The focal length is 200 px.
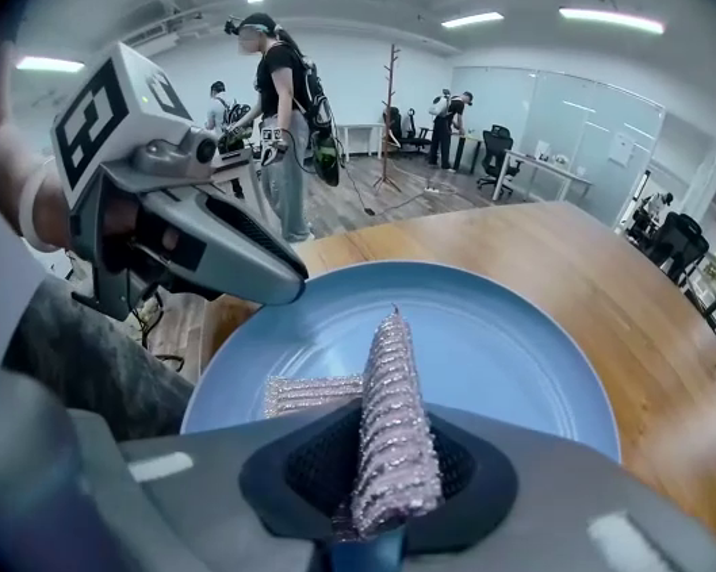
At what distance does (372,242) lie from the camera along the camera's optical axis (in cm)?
25.3

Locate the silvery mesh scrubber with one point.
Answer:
[387, 414]

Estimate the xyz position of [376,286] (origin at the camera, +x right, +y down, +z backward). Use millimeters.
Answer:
(15, 0, -167)

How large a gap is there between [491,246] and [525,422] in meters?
0.223

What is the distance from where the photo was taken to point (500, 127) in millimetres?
2020

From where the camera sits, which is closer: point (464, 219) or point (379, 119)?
point (464, 219)

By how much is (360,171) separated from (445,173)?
1482 millimetres

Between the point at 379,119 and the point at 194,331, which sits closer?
the point at 194,331

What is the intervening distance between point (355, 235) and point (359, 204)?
2.080 metres

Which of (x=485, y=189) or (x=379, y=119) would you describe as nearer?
(x=485, y=189)

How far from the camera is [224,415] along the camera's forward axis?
96mm

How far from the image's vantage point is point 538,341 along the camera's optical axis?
0.382ft

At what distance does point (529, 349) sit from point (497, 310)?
4.0 cm

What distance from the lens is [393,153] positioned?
13.892ft

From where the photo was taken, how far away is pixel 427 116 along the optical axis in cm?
370.9

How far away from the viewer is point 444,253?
23.2cm

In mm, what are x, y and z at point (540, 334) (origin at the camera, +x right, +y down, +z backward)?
(137, 35, -116)

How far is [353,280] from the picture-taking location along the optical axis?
163 mm
